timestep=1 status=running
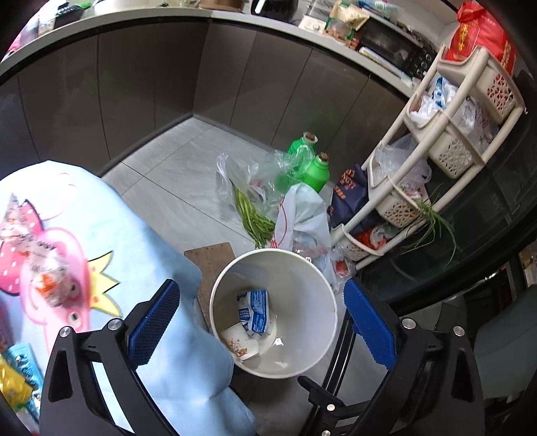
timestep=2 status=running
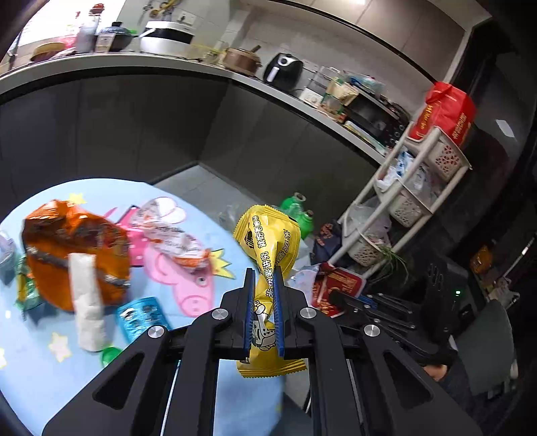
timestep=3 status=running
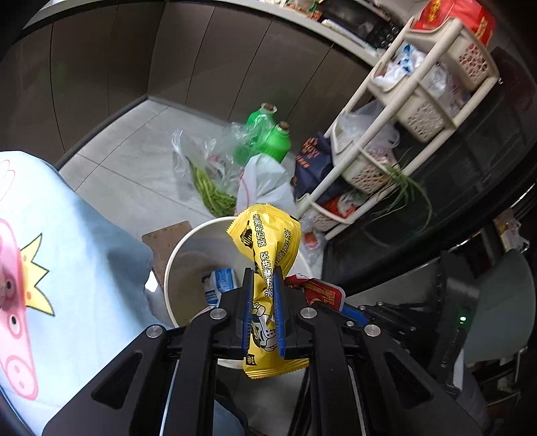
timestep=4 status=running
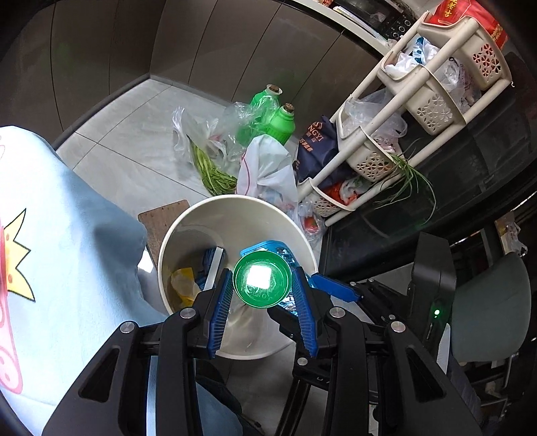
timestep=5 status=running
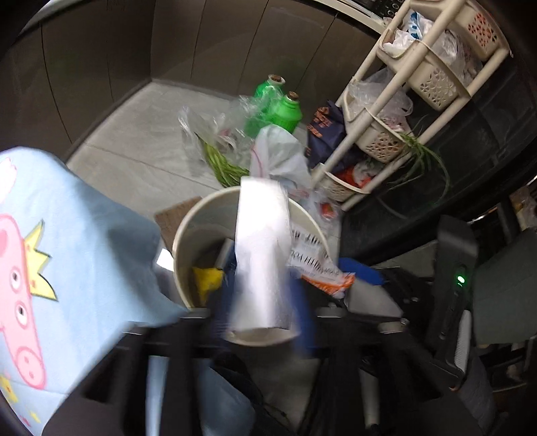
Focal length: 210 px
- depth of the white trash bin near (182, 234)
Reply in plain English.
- I'd estimate 216 mm.
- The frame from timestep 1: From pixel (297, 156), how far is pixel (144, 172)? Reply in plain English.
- It comes to 746 mm.
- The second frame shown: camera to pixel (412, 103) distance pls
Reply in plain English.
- It's 1081 mm away.
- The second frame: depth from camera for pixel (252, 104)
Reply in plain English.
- Close to 1197 mm.
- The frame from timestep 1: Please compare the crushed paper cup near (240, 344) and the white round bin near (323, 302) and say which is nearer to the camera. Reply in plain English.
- The white round bin sits closer.
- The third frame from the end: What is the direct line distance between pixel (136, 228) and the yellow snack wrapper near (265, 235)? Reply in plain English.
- Somewhere around 715 mm.
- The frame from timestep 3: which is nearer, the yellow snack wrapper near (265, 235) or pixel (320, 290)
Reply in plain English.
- The yellow snack wrapper near (265, 235), it seems.
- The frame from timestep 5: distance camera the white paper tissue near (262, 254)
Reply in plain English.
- About 138 mm from the camera.
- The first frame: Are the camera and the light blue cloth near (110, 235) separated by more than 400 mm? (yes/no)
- No.
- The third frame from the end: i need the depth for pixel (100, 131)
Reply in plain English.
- About 771 mm.
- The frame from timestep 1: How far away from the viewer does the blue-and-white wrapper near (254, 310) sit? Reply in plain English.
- About 420 mm.
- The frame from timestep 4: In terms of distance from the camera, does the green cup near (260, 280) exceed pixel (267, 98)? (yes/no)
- No.
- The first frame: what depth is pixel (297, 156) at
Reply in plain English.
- 768 mm.
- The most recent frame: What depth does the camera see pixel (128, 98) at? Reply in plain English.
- Depth: 859 mm.
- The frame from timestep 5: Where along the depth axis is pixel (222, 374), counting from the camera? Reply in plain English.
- Roughly 240 mm from the viewpoint.
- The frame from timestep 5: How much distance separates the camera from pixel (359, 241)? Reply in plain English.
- About 745 mm.
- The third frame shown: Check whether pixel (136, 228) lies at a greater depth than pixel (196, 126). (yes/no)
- No.
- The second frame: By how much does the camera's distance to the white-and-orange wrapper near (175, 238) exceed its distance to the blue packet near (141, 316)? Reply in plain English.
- Roughly 86 mm.
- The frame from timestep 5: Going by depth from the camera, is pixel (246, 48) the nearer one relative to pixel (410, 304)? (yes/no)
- No.
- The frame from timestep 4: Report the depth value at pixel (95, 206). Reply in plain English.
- 113 mm.
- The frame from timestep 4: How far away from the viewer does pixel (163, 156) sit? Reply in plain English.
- Approximately 774 mm.
